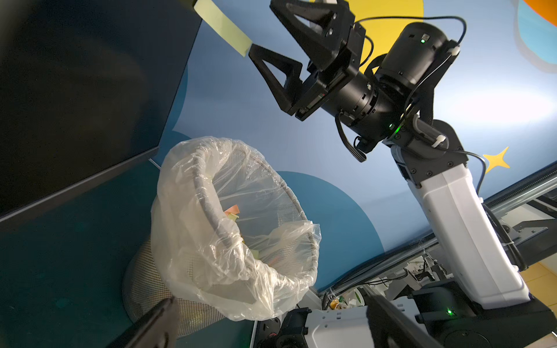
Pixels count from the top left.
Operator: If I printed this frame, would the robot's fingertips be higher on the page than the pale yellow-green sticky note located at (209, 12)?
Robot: no
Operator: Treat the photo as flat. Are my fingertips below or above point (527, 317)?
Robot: above
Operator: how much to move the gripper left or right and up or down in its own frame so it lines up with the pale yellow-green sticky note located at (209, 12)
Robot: left: 6.9 cm, then up: 14.6 cm
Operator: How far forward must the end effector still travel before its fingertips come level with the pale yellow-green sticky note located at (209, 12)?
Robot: ~19.6 cm
